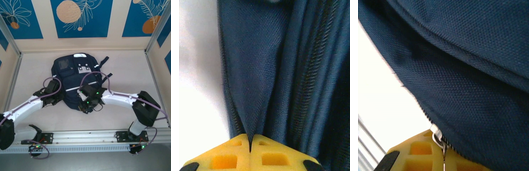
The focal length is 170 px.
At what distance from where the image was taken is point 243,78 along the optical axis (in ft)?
0.308

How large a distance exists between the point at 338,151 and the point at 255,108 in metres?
0.051

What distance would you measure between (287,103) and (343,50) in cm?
4.0

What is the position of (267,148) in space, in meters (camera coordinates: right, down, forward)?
(0.001, 0.028, 0.075)

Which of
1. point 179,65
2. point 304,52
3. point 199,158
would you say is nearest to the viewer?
point 199,158

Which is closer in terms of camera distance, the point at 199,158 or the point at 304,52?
the point at 199,158

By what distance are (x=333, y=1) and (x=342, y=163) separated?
83mm

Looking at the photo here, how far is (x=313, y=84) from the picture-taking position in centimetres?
8.8

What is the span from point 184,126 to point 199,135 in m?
0.016

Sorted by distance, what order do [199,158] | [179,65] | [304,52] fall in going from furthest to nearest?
[179,65] > [304,52] > [199,158]

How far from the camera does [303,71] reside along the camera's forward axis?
8.9 centimetres

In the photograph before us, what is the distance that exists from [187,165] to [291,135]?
0.193 ft

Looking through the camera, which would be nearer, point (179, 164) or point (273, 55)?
point (273, 55)

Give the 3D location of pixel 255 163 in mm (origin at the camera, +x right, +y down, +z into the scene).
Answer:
(-3, 29, 63)

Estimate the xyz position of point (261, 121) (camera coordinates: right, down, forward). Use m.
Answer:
(-0.002, 0.020, 0.097)

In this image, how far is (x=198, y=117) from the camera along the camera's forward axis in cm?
14.6

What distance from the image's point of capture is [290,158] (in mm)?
69

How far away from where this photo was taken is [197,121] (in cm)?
14.6

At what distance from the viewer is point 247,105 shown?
9.4cm

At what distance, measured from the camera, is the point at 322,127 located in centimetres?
9.6

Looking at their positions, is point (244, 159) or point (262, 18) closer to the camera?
point (244, 159)

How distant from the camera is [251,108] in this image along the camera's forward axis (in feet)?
0.306
